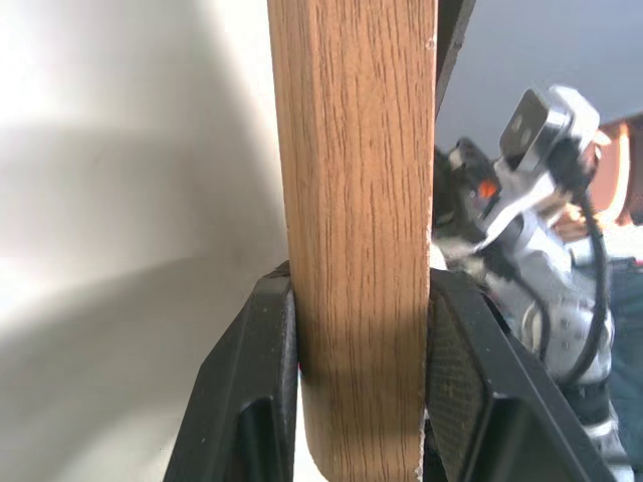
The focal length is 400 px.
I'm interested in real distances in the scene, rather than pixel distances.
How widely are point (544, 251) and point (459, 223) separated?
8.4 centimetres

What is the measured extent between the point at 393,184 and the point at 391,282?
0.058 feet

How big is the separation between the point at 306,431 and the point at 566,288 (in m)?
0.27

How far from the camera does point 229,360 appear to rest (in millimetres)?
64

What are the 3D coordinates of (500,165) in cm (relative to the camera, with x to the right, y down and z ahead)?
(11.9, -5.1, 26.1)

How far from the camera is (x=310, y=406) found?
0.08 metres

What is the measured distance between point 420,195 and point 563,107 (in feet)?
0.66

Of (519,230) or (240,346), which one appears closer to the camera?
(240,346)

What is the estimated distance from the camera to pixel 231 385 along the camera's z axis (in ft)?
0.20

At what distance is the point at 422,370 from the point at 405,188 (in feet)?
0.12

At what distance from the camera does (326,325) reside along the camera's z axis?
74mm

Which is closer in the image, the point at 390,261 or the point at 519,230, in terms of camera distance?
the point at 390,261

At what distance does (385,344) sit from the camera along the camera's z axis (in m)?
0.07

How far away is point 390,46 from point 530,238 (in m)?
0.26

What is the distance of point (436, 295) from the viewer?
76 mm

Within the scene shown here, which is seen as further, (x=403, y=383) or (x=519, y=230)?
(x=519, y=230)

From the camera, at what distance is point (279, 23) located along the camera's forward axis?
7.0cm

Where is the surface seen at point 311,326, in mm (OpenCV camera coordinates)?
(-2, 16, 76)

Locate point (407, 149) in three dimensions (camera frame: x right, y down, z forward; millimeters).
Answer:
(15, -16, 69)

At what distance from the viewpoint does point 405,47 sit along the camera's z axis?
0.215ft

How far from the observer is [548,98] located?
0.22 m
